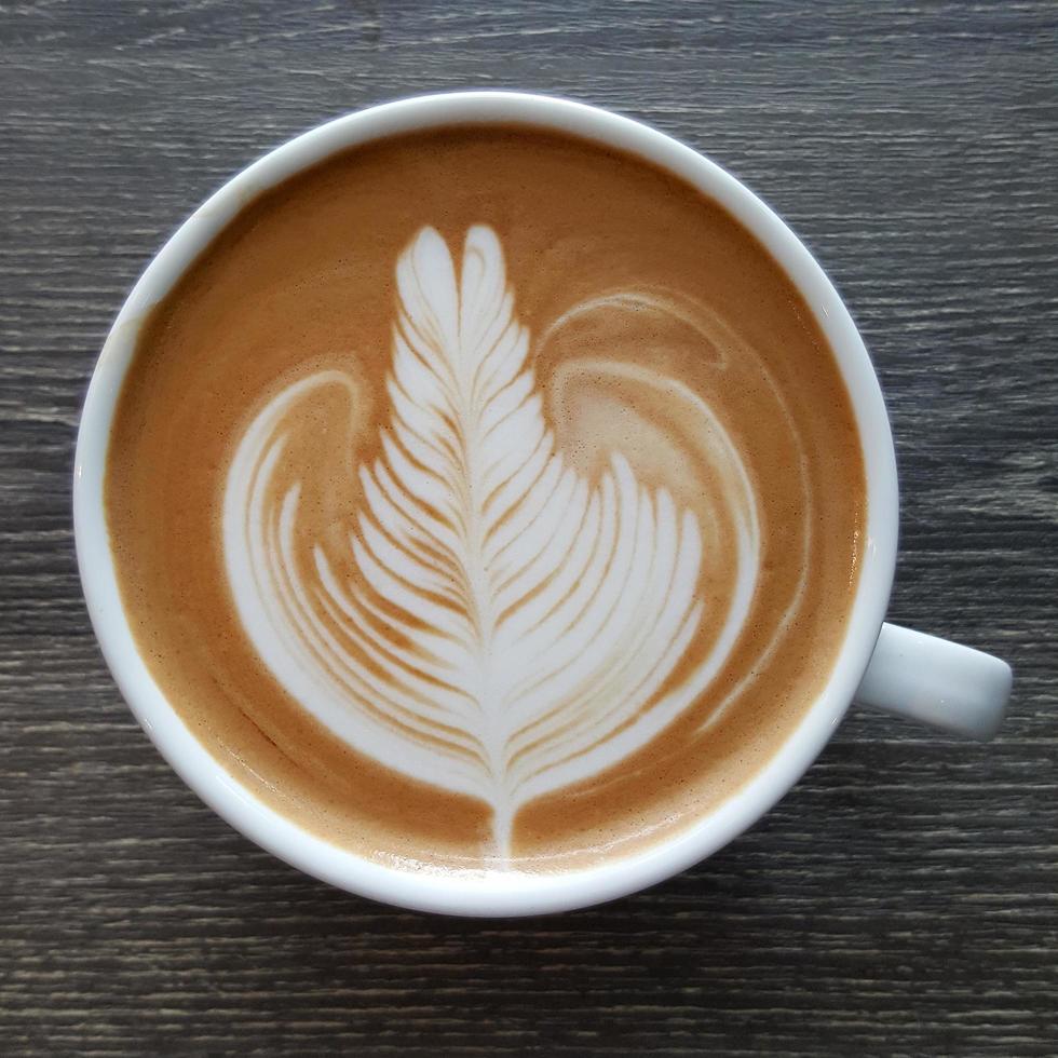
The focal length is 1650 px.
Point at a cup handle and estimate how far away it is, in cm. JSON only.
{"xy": [936, 682], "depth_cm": 21.8}
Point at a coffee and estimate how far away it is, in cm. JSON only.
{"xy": [484, 499], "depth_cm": 21.5}
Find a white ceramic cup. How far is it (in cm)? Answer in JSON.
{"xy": [864, 649], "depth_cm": 21.6}
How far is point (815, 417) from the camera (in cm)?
21.7
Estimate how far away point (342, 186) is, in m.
0.22
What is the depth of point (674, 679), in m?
0.22
